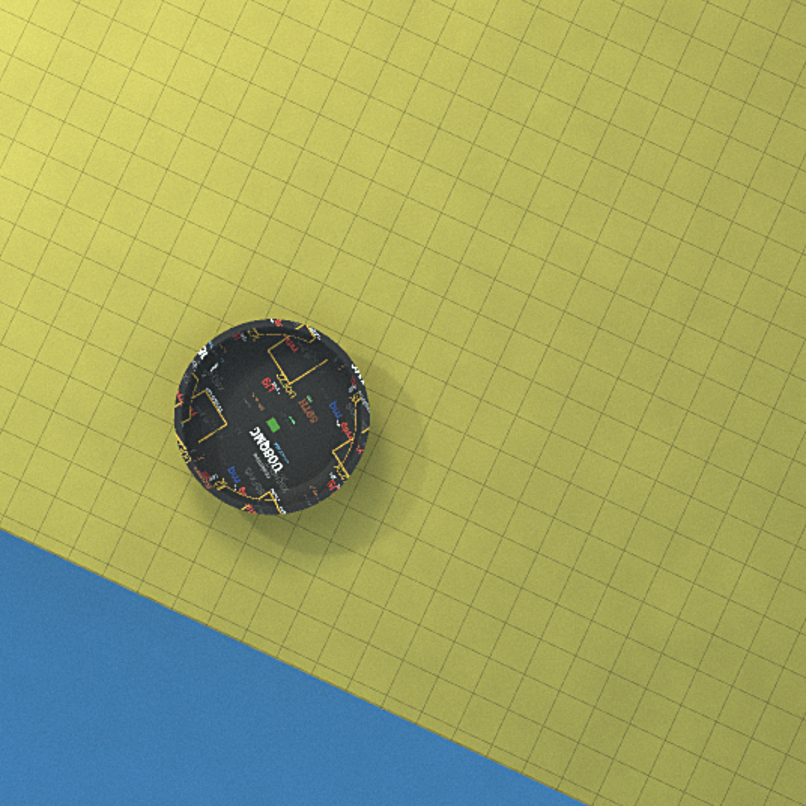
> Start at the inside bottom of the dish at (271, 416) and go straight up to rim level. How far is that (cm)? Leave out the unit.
2.3
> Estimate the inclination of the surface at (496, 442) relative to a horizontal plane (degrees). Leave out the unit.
0
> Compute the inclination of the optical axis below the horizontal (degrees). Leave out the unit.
87
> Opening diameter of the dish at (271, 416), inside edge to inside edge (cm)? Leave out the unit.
12.9
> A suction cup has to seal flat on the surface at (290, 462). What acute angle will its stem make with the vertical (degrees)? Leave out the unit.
0
